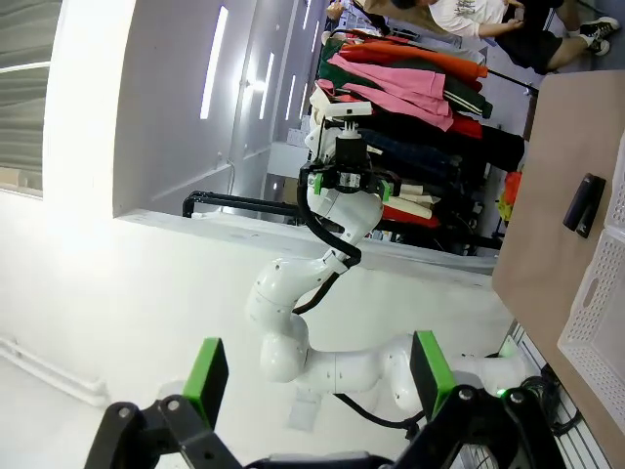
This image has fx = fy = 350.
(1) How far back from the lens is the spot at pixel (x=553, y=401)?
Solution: I'd estimate 25.5 inches.
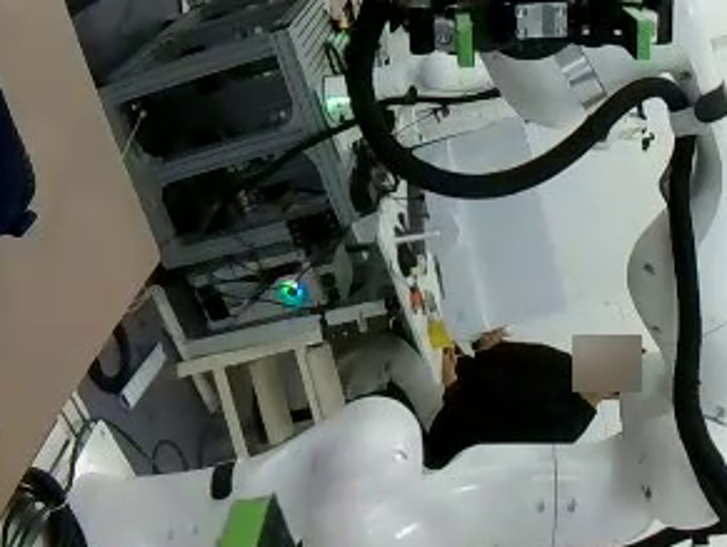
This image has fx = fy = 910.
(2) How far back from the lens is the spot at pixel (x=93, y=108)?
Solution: I'd estimate 38.6 inches.
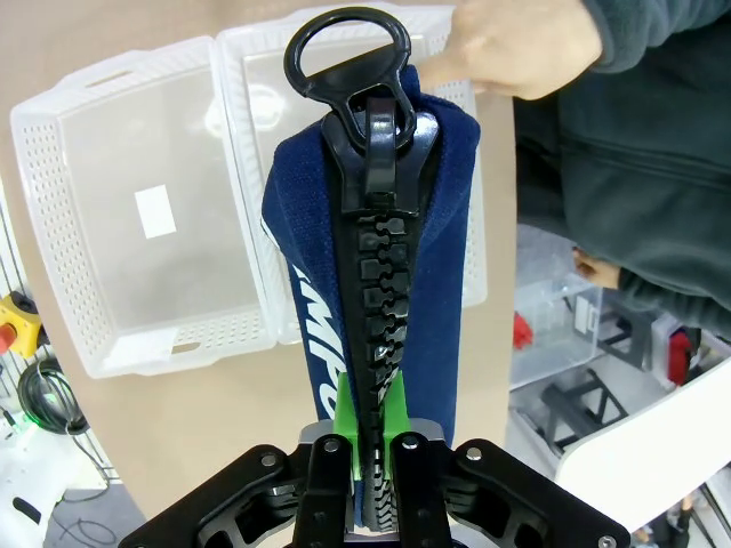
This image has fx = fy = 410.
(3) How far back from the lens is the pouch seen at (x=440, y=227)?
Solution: I'd estimate 4.6 inches.
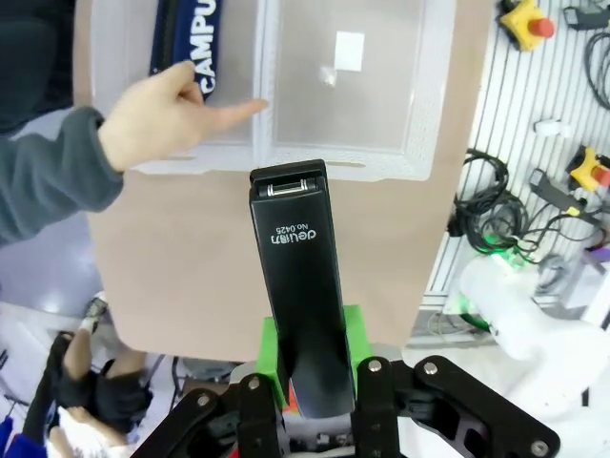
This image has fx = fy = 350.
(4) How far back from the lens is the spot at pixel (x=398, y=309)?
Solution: I'd estimate 24.4 inches.
